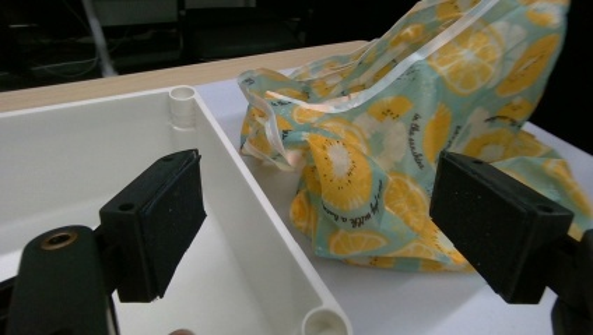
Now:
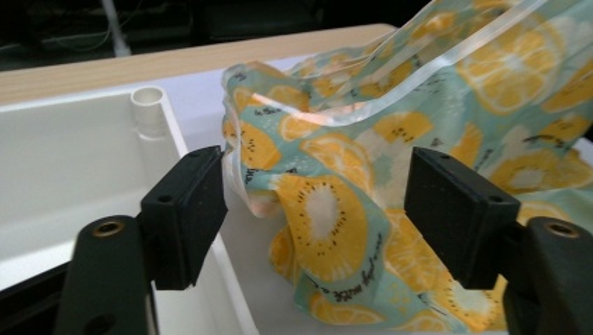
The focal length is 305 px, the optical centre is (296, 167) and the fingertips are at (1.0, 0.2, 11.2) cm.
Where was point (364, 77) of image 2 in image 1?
[352, 80]
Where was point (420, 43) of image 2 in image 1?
[397, 50]
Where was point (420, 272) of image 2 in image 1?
[411, 218]
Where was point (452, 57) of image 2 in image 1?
[423, 53]
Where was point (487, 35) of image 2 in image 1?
[448, 36]
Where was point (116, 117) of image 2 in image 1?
[153, 112]
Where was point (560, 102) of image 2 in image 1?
[508, 88]
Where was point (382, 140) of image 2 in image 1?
[374, 120]
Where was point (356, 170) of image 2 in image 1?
[356, 145]
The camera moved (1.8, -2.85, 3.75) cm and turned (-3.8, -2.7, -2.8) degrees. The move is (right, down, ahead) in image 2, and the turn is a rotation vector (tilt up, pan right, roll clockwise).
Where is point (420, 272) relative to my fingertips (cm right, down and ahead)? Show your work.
Same point in image 1: (411, 218)
Lens distortion: small
Corrected for the turn = (411, 218) rotated by (3.8, 2.7, 2.8) degrees = (424, 204)
Disparity in y = 204 - 272 = -68 px
Pixels from centre = 204 - 167 = 37 px
Depth = (focal length * move down - pixels from centre * move ahead) / disparity = (305 * (-2.85) - 37 * 3.75) / (-68) = (-869.25 - 138.75) / (-68) = -1008 / (-68) = 14.8 cm
Right of the camera = (x - centre x) * depth / focal length = (420 - 296) * 14.8 / 305 = 6.0 cm
Down from the camera = (y - centre y) * depth / focal length = (272 - 167) * 14.8 / 305 = 5.1 cm
From the fingertips = (right, down, depth) - fingertips = (6.0, 5.1, 14.8) - (1.0, 0.2, 11.2) = (5.0, 4.9, 3.6) cm
Would the fingertips close on that exact spot? no
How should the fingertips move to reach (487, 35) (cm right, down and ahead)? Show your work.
Same point in image 1: (448, 36)
Lens distortion: small
Corrected for the turn = (448, 36) rotated by (3.8, 2.7, 2.8) degrees = (479, 16)
Disparity in y = 16 - 35 = -19 px
Pixels from centre = 16 - 167 = -151 px
Depth = (focal length * move down - pixels from centre * move ahead) / disparity = (305 * (-2.85) - (-151) * 3.75) / (-19) = (-869.25 - (-566.25)) / (-19) = -303 / (-19) = 15.9 cm
Right of the camera ~ 10.1 cm
Down from the camera ~ -7.0 cm
From the fingertips = (right, down, depth) - fingertips = (10.1, -7.0, 15.9) - (1.0, 0.2, 11.2) = (9.1, -7.2, 4.7) cm
Would the fingertips close on that exact spot? no
